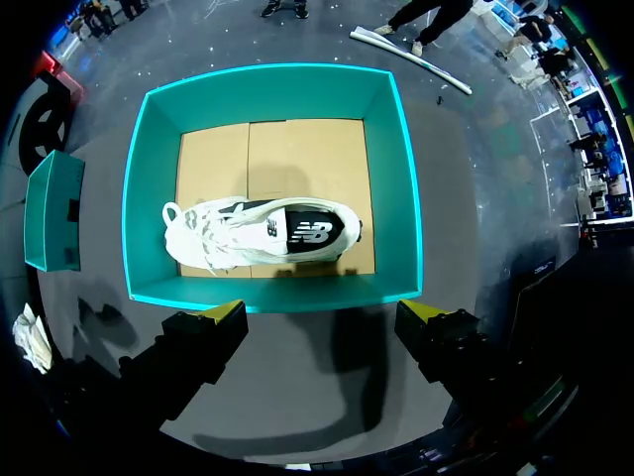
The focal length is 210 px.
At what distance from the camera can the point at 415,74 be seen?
128.9 centimetres

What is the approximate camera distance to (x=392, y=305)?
35.7 centimetres

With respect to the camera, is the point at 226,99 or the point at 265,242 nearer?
the point at 265,242

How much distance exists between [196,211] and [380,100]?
0.320 metres

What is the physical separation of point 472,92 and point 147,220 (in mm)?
2519

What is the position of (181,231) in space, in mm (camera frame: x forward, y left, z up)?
(254, 201, -4)

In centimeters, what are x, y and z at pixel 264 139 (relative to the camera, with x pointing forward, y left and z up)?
(33.8, 10.0, 15.7)

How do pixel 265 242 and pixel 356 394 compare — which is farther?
pixel 356 394

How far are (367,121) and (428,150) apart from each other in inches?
6.14

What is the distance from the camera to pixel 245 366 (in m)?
0.317

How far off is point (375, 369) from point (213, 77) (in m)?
0.573

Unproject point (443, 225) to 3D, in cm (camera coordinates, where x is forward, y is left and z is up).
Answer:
(38.2, -25.1, 0.6)

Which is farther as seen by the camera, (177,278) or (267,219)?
(177,278)

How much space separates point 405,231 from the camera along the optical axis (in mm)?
245

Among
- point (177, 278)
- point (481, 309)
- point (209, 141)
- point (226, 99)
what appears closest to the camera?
point (226, 99)

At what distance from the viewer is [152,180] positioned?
0.788 feet

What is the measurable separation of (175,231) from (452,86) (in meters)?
2.231

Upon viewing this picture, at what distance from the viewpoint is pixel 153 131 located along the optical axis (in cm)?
22.2

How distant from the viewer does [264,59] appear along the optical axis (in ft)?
3.545

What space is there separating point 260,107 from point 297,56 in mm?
1401

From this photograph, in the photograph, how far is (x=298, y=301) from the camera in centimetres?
21.4

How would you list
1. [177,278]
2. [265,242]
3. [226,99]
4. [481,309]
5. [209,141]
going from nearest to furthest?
1. [265,242]
2. [226,99]
3. [177,278]
4. [209,141]
5. [481,309]

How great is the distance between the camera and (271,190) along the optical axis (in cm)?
33.7
